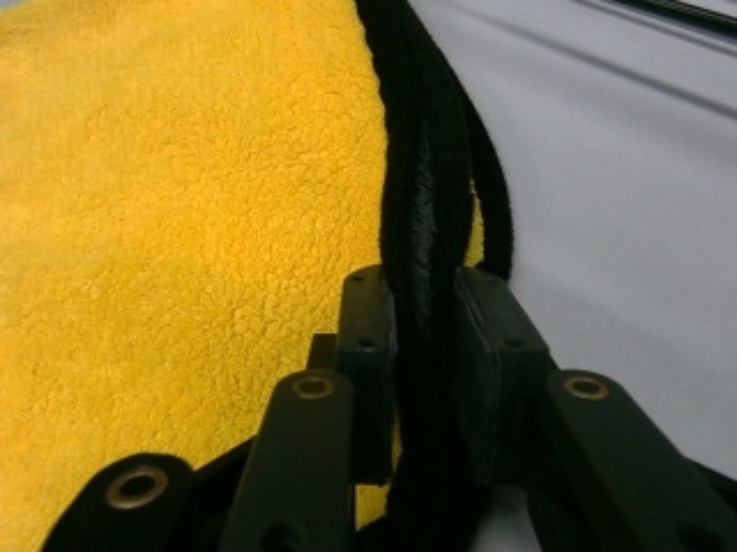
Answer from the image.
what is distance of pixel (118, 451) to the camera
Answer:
11.2cm
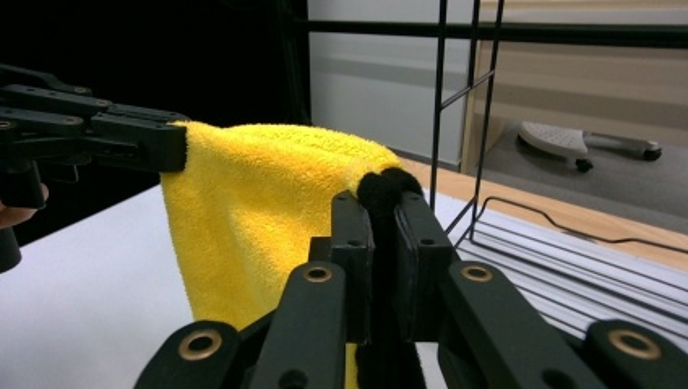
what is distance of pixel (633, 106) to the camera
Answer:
114.6cm
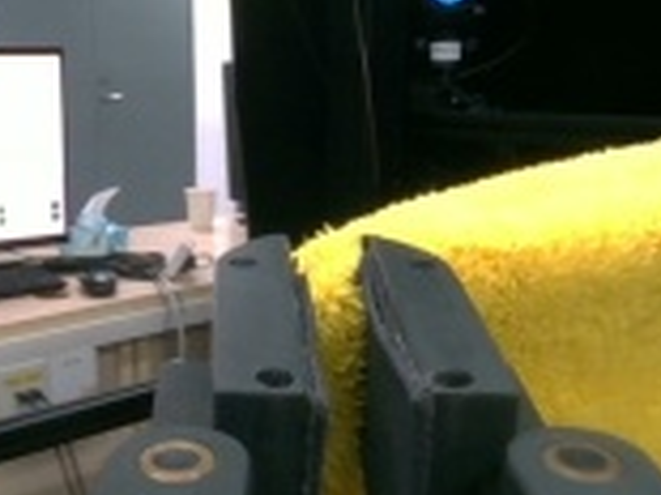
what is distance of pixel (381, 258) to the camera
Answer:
10.4cm
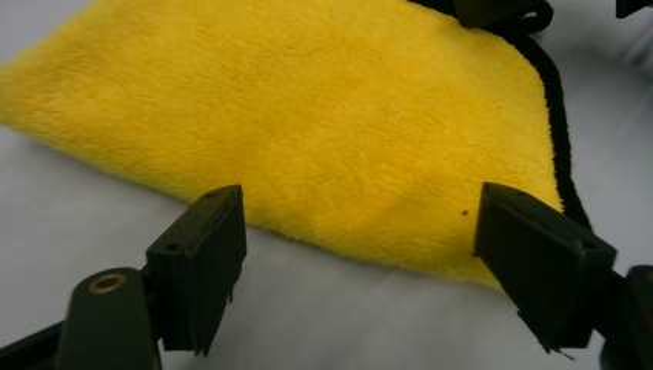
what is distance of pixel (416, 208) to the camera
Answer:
12.8cm
